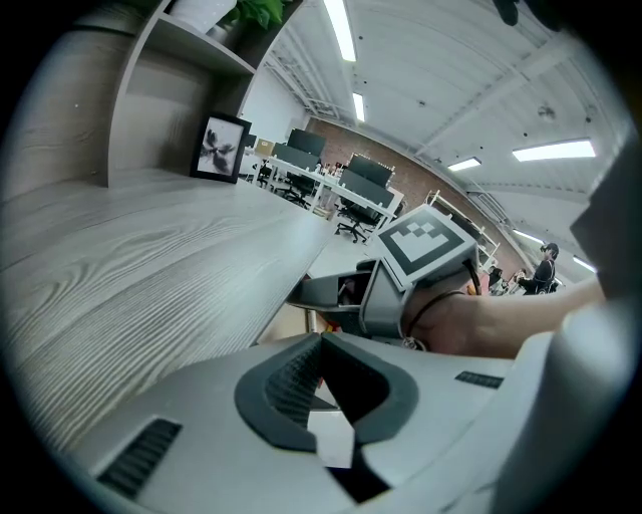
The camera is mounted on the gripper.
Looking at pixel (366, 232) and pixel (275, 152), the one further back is pixel (366, 232).
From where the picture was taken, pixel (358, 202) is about 2109 mm away.
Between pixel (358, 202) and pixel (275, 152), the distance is 1537 mm.
